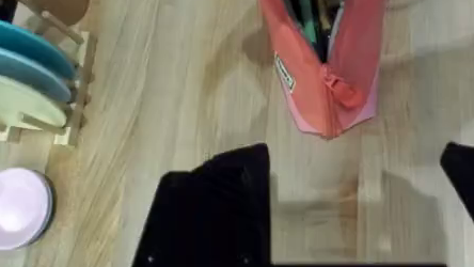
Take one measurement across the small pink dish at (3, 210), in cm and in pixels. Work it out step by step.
Actual size ≈ 7.9 cm
Edge pixels: (12, 168), (12, 249)
Size in pixels = 249 − 168 = 81 px
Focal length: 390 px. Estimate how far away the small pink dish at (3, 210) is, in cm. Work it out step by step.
Depth = focal length × actual size ÷ size in pixels = 390 × 7.9 ÷ 81 = 38.0 cm
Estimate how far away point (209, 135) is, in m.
0.393
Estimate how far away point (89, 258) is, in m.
0.376
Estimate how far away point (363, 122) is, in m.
0.377
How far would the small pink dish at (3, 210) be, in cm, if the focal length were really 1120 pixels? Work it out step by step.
Depth = focal length × actual size ÷ size in pixels = 1120 × 7.9 ÷ 81 = 109.2 cm
